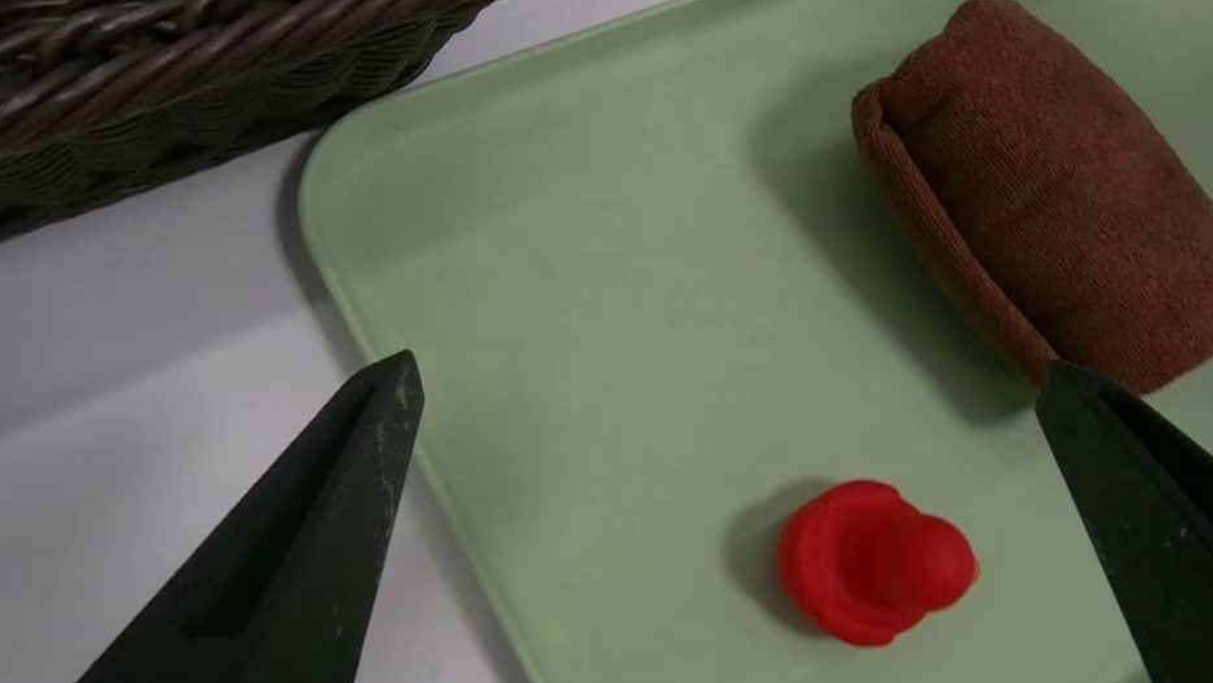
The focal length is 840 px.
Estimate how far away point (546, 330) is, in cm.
24.7
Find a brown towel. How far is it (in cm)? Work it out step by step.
Pixel: (1080, 245)
Edges: (920, 49), (1184, 372)
Apparent size = √((1184 − 920)² + (372 − 49)²) = 417 px
Physical size ≈ 11.8 cm
Depth = focal length × physical size ÷ apparent size = 840 × 11.8 ÷ 417 = 23.8 cm
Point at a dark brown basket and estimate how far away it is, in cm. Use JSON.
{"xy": [69, 67], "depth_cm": 13.7}
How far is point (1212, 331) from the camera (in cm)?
23.5
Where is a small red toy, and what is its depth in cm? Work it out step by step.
Pixel: (878, 565)
Edges: (796, 603), (937, 518)
Apparent size = √((937 − 796)² + (603 − 518)²) = 165 px
Physical size ≈ 4.4 cm
Depth = focal length × physical size ÷ apparent size = 840 × 4.4 ÷ 165 = 22.4 cm
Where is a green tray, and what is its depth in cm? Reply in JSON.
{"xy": [596, 223], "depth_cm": 25.8}
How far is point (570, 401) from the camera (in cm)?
24.4
